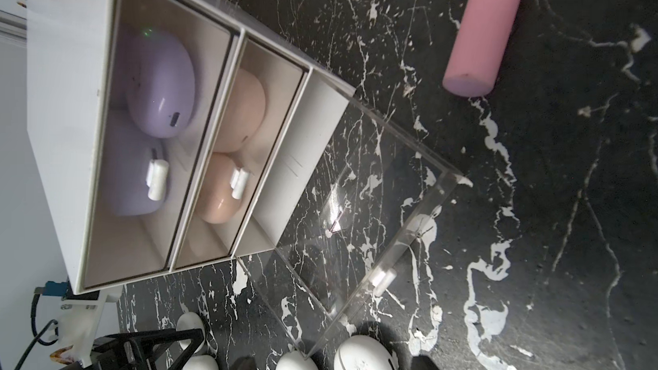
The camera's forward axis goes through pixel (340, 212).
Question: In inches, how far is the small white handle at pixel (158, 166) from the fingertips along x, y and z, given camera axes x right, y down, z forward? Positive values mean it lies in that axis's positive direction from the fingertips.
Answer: (-3.6, -2.9, 1.7)

